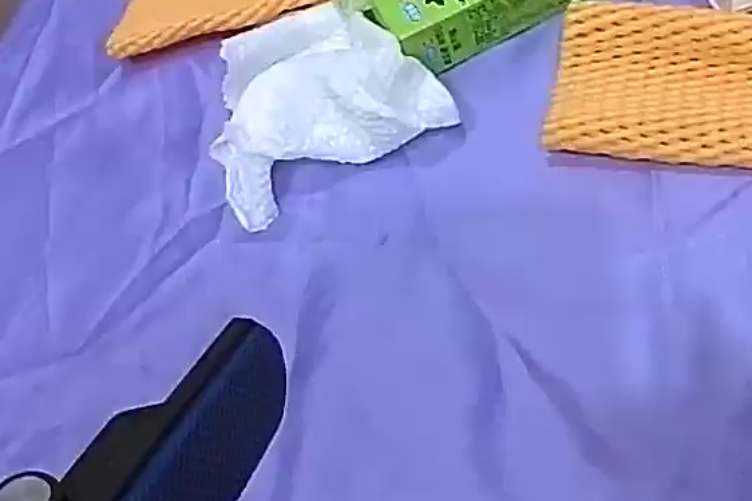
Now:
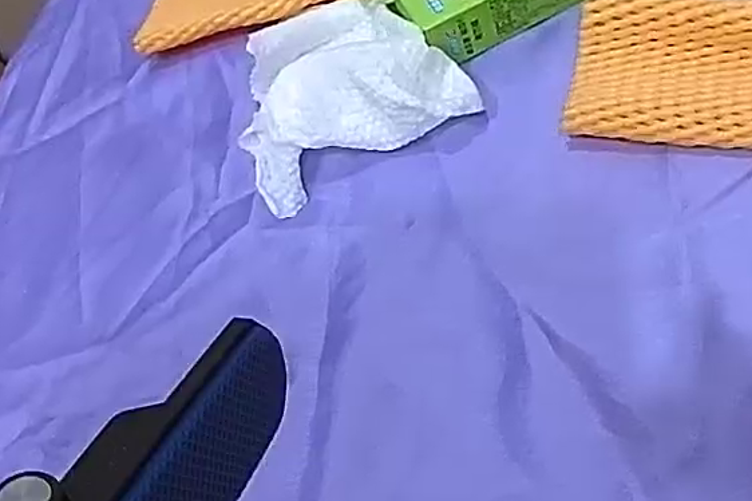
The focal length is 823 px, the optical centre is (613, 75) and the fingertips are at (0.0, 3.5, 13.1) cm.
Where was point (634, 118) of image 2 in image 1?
[617, 134]
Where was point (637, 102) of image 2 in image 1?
[620, 117]
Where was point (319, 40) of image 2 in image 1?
[293, 48]
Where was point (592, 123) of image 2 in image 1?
[572, 138]
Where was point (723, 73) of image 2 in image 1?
[709, 87]
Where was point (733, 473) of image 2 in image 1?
out of view
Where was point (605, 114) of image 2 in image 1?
[586, 129]
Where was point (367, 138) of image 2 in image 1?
[340, 150]
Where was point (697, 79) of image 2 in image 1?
[683, 94]
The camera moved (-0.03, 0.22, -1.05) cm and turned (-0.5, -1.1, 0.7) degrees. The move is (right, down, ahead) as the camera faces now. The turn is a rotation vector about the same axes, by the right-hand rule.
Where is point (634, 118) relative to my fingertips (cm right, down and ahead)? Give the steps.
In image 1: (617, 134)
Lens distortion: small
Corrected for the turn = (617, 134) rotated by (0.5, 1.1, -0.7) degrees = (633, 127)
Parallax in y = 127 - 118 = 9 px, too small to triangulate
Depth by eye ≈ 30.0 cm
Right of the camera = (x - centre x) · depth / focal length = (634 - 613) · 30.0 / 823 = 0.8 cm
Down from the camera = (y - centre y) · depth / focal length = (118 - 75) · 30.0 / 823 = 1.6 cm
Offset = (right, down, depth) - fingertips = (0.8, 1.6, 30.0) - (0.0, 3.5, 13.1) = (0.8, -1.9, 16.9) cm
Between the fingers? no
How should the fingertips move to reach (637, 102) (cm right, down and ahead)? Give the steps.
In image 1: (620, 117)
Lens distortion: small
Corrected for the turn = (620, 117) rotated by (0.5, 1.1, -0.7) degrees = (636, 110)
Parallax in y = 110 - 102 = 8 px, too small to triangulate
Depth by eye ≈ 30.3 cm
Right of the camera = (x - centre x) · depth / focal length = (637 - 613) · 30.3 / 823 = 0.9 cm
Down from the camera = (y - centre y) · depth / focal length = (102 - 75) · 30.3 / 823 = 1.0 cm
Offset = (right, down, depth) - fingertips = (0.9, 1.0, 30.3) - (0.0, 3.5, 13.1) = (0.9, -2.5, 17.2) cm
Between the fingers? no
